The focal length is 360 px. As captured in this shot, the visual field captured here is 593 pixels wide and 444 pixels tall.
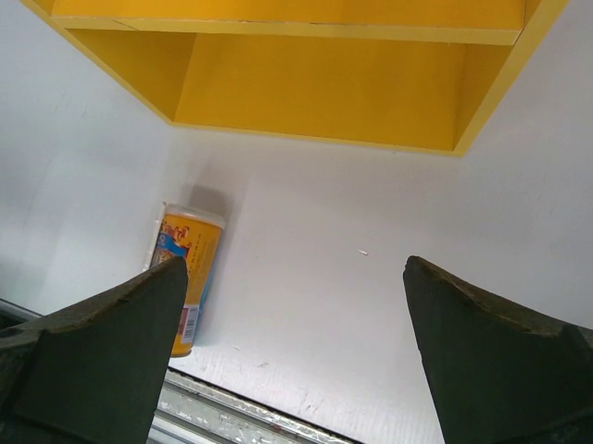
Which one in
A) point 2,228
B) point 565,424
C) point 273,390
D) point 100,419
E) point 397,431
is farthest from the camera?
point 2,228

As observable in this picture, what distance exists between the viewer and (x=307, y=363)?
36.8cm

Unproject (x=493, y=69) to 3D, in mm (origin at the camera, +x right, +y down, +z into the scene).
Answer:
(136, -107, 252)

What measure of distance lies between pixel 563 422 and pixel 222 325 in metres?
0.361

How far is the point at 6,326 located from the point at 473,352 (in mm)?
538

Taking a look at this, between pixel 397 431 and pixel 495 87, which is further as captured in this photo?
pixel 397 431

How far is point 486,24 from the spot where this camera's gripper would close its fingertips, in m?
0.176

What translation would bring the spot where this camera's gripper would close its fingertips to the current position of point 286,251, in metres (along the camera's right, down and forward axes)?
(-0.012, 0.015, 0.245)

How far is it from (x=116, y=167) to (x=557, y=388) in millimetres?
493

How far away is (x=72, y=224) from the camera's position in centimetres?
45.3

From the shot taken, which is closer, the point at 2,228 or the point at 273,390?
the point at 273,390

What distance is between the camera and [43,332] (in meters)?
0.073

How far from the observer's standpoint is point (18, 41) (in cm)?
53.3

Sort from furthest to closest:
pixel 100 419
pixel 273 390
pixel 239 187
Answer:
pixel 239 187, pixel 273 390, pixel 100 419

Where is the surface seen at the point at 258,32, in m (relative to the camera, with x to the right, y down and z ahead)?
(-0.028, -0.128, 0.243)

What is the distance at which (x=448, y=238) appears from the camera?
0.364m

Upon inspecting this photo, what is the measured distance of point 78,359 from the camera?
7.6cm

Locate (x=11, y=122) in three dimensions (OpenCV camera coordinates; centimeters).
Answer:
(-40.7, -14.0, 50.6)

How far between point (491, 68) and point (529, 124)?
150 mm

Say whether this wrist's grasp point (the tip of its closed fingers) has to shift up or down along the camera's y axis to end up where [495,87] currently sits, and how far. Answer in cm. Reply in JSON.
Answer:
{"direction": "up", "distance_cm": 11.1}

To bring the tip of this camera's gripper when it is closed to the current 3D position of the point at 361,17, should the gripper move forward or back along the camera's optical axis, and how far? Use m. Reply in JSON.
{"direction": "forward", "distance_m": 0.069}

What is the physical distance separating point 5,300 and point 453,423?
54.4 cm

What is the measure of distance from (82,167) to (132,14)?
28.2 centimetres

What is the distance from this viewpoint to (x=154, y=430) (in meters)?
0.383

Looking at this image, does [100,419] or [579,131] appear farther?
[579,131]

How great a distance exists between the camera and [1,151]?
499 mm

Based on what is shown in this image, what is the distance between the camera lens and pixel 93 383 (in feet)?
0.266
